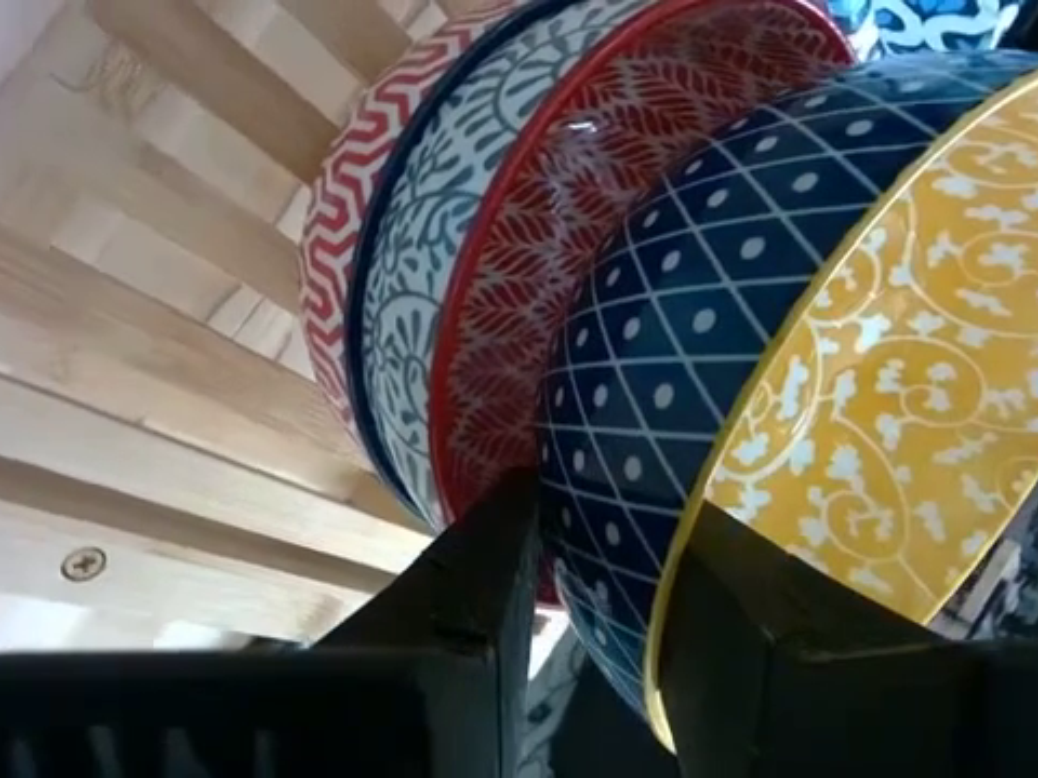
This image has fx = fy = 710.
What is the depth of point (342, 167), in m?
0.121
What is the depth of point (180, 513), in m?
0.173
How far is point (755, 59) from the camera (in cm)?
11.0
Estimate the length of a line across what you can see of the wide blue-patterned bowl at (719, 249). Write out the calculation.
Real size: about 8.5 cm
Edges: (558, 585), (887, 59)
Size in the image = sqrt((887 - 558)^2 + (585 - 59)^2) = 620 px
